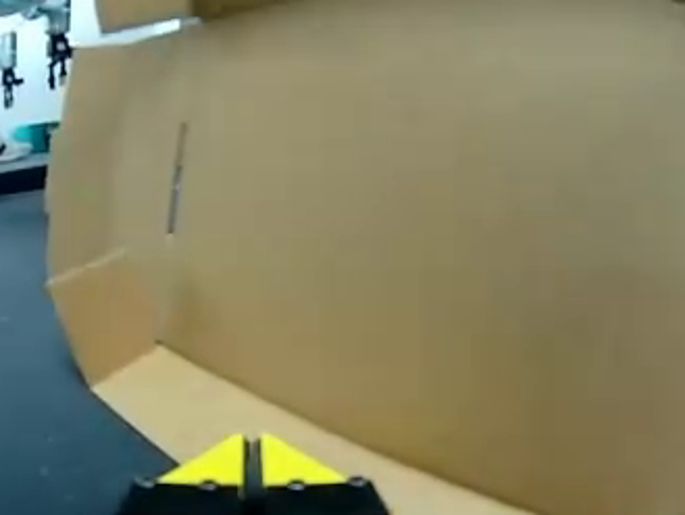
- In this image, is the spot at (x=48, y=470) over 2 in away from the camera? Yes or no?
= Yes
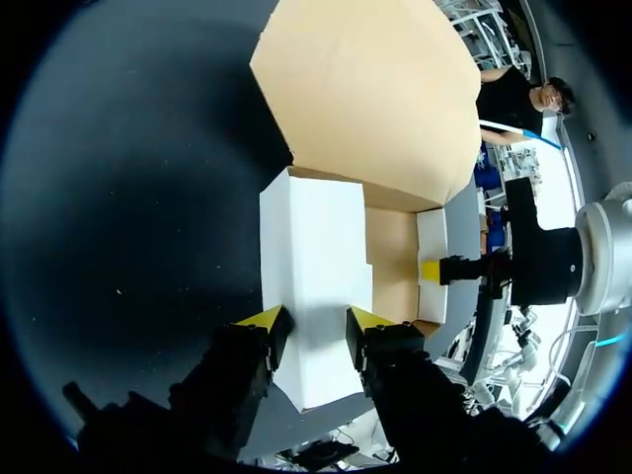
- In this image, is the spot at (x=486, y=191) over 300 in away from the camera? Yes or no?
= No
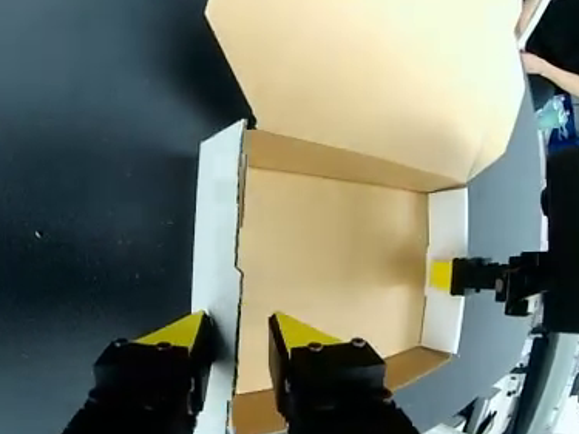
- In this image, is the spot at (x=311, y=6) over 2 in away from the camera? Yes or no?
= Yes
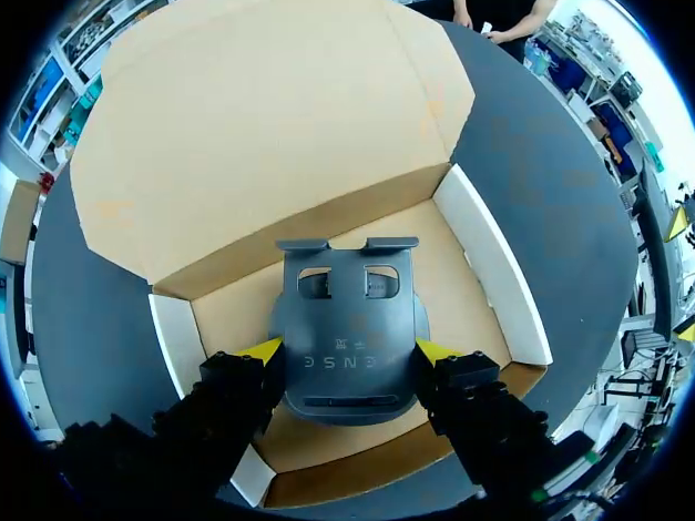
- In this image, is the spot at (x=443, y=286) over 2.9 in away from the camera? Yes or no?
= Yes
